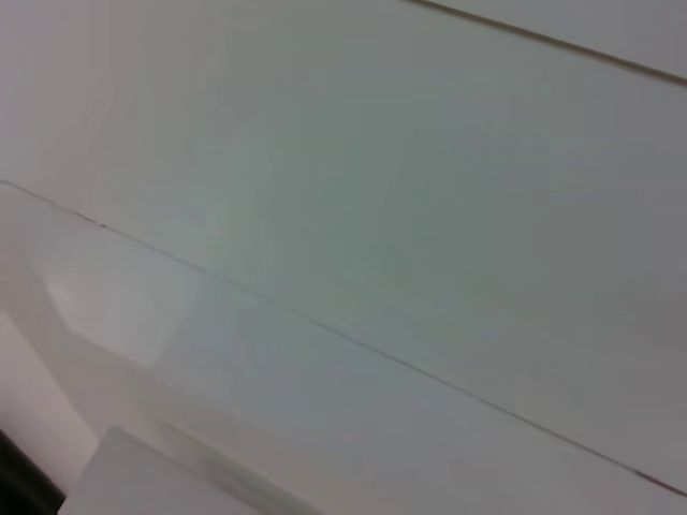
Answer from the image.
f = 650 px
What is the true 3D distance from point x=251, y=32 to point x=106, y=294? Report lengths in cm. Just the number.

45.1

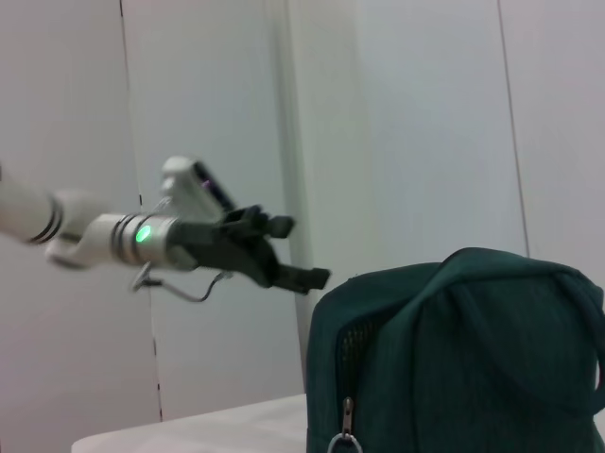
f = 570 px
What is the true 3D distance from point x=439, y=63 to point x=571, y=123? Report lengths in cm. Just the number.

25.2

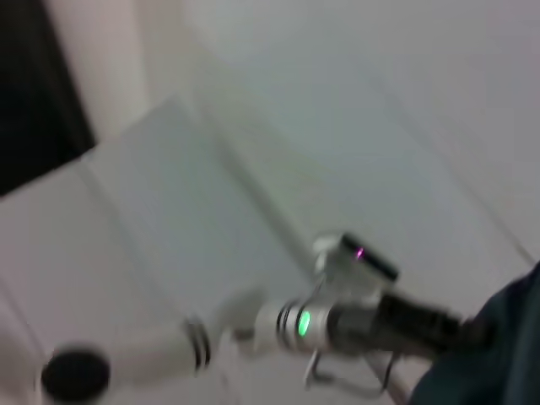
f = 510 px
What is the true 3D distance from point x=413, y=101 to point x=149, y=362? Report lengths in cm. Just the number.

48.6

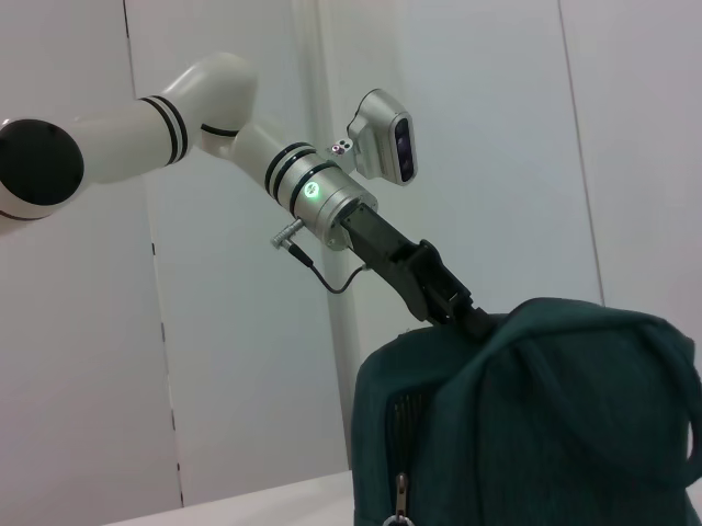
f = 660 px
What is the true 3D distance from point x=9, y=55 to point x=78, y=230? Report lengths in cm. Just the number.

36.5

